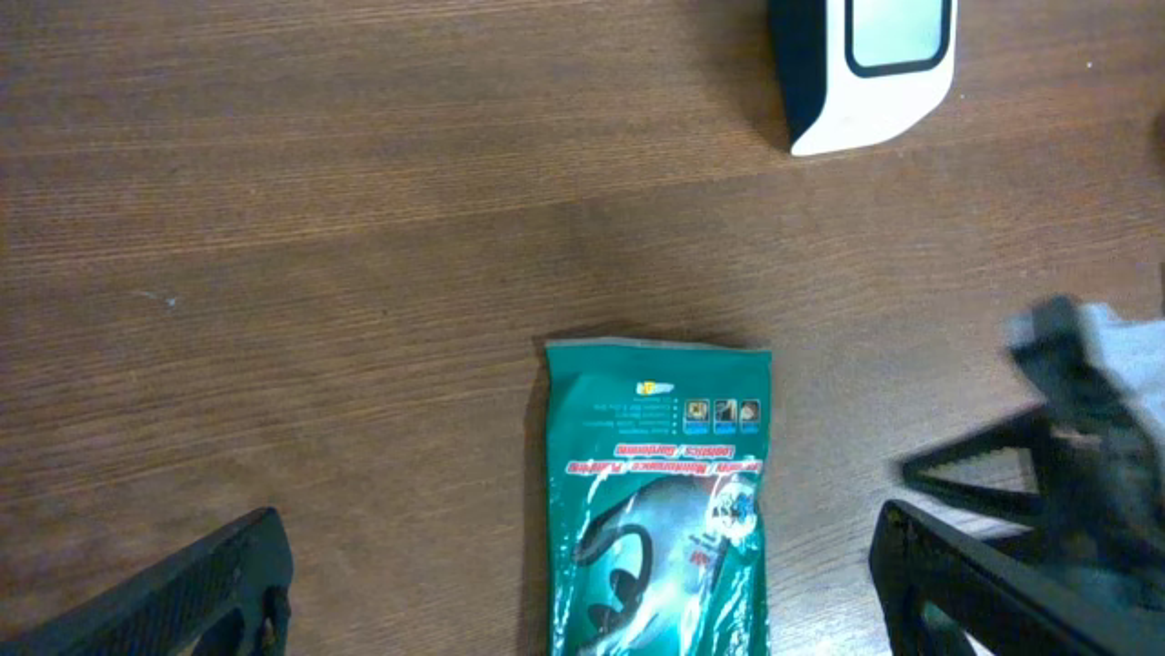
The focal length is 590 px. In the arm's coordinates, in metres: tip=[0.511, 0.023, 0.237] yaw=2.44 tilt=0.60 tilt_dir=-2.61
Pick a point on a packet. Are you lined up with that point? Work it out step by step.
Packet: at (661, 407)
Going straight down, the gripper lands at: (485, 430)
Error right in the picture ~ 0.098 m
Error up in the picture ~ 0.014 m
Picture right, in the arm's axes = (cos(yaw), sin(yaw)) = (cos(2.44), sin(2.44)) = (-0.764, 0.645)
Picture up, in the arm's axes = (-sin(yaw), cos(yaw)) = (-0.645, -0.764)
Move = error right * picture right + error up * picture up = 0.098 * (-0.764, 0.645) + 0.014 * (-0.645, -0.764) = (-0.084, 0.053) m
New position = tip + move = (0.511, 0.023) + (-0.084, 0.053) = (0.427, 0.076) m
Distance to move = sqrt((-0.084)**2 + 0.053**2) = 0.099 m
Lined up (within 0.02 m)? 0.099 >= 0.02, so no
